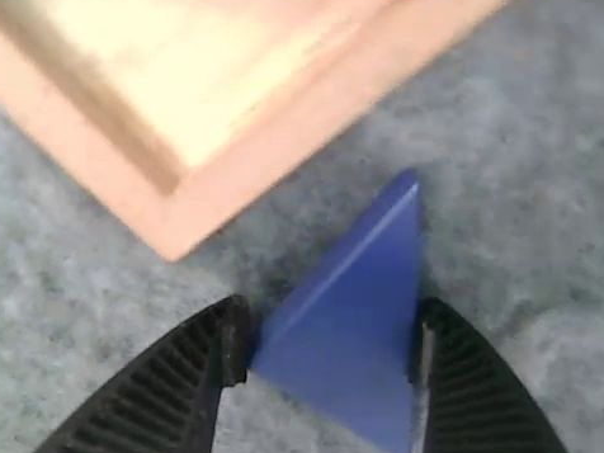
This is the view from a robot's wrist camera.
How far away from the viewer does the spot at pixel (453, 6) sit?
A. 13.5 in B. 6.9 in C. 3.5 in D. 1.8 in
C
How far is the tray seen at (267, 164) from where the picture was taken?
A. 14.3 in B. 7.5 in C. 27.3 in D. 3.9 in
D
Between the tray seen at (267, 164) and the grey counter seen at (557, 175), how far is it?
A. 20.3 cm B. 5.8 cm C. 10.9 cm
B
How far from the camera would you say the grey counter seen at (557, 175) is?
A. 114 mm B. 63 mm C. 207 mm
A
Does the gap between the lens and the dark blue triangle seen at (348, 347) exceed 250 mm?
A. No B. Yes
A
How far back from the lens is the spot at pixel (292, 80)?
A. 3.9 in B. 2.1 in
A
